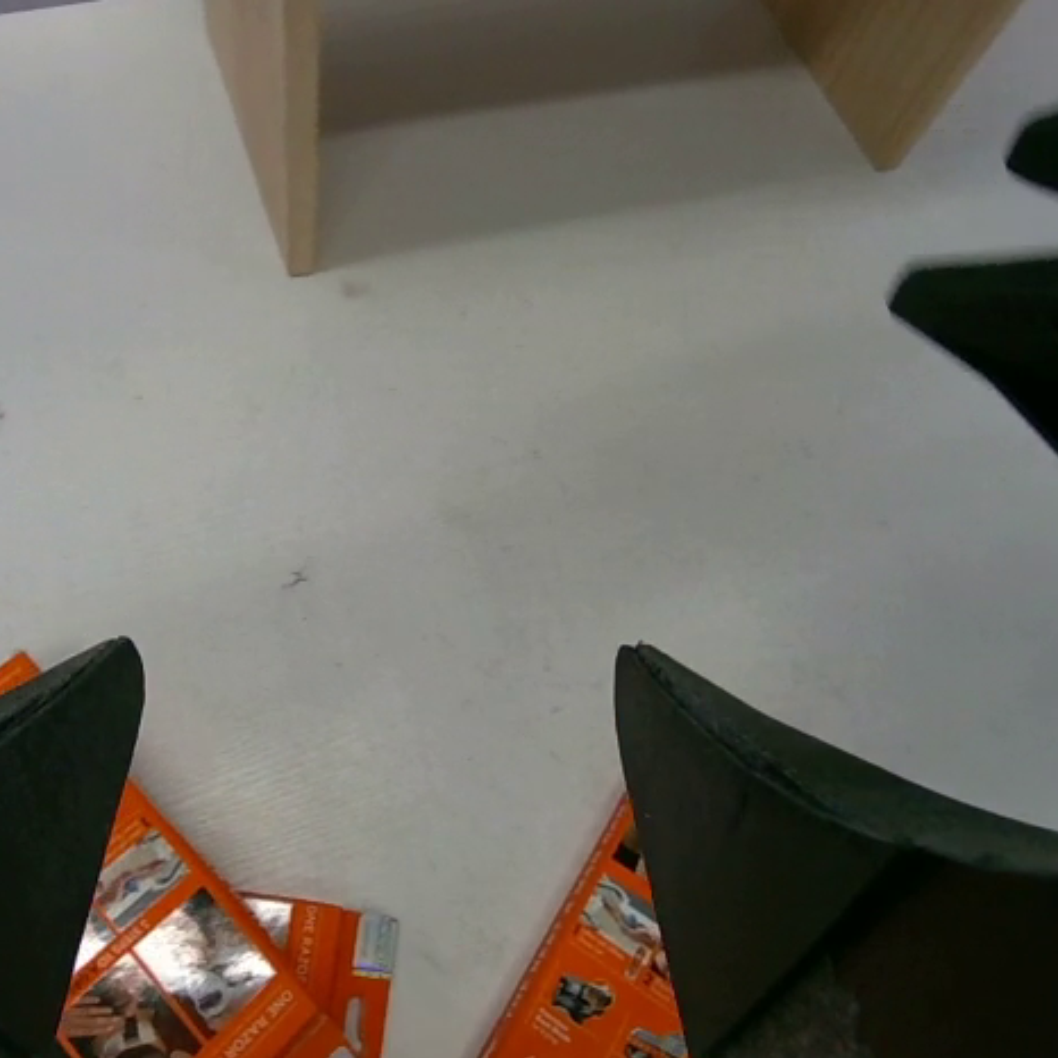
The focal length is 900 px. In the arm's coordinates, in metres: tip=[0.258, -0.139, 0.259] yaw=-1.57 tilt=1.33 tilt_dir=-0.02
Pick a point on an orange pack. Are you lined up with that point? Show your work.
Orange pack: at (589, 1020)
Where the gripper would land if lowered vertically: (338, 847)
Offset right in the image ≈ 0.096 m
Offset up in the image ≈ -0.063 m
Image right, in the arm's axes = (cos(yaw), sin(yaw)) = (cos(-1.57), sin(-1.57)) = (0.001, -1.000)
Image up, in the arm's axes = (-sin(yaw), cos(yaw)) = (1.000, 0.001)
Move = offset right * image right + offset up * image up = 0.096 * (0.001, -1.000) + (-0.063) * (1.000, 0.001) = (-0.063, -0.096) m
Goal = tip + move = (0.258, -0.139) + (-0.063, -0.096) = (0.195, -0.235) m
Length of the move = sqrt((-0.063)^2 + (-0.096)^2) = 0.115 m
Lined up (within 0.02 m)? 0.115 >= 0.02, so no
